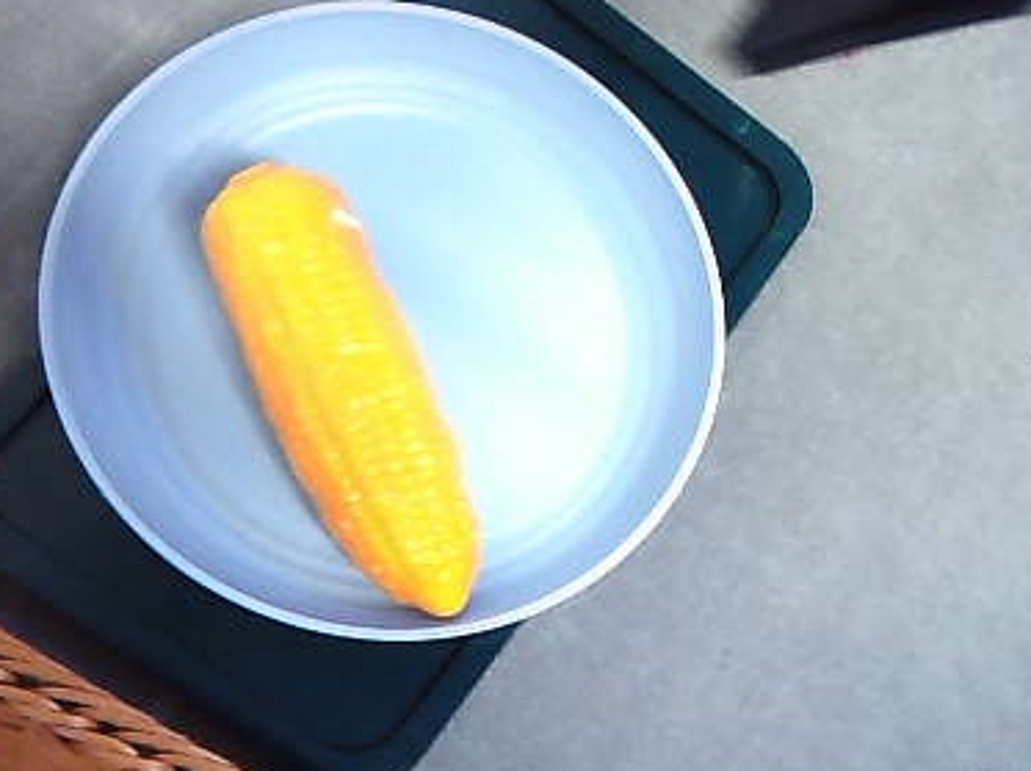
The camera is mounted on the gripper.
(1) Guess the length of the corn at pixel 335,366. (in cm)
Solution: ~14.0 cm
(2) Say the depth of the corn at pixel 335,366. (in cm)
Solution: ~35.9 cm
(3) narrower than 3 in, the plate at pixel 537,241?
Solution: No
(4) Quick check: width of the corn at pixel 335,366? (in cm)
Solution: ~4.7 cm
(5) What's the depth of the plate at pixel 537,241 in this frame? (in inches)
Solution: ~16.7 in
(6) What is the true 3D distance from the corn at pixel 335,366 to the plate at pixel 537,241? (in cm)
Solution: ~9.7 cm
